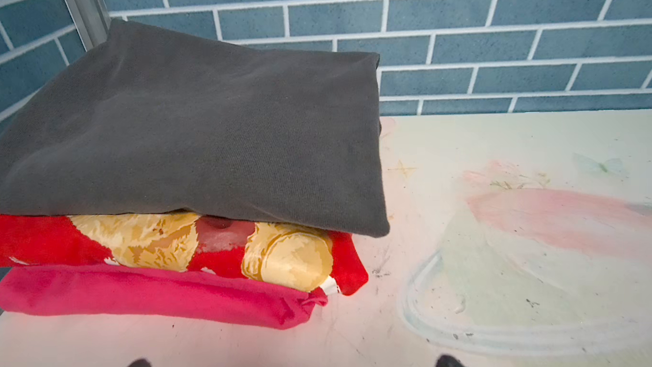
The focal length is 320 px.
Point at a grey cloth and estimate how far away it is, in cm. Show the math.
Location: (173, 121)
Opposite edges: (17, 114), (377, 136)
Size in pixels = √((377 − 17)² + (136 − 114)²) = 361 px
Real size ≈ 24.2 cm
Distance from the camera = focal length × real size ÷ size in pixels = 320 × 24.2 ÷ 361 = 21.5 cm
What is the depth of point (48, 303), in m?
0.23
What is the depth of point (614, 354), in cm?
19.9
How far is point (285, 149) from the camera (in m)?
0.19
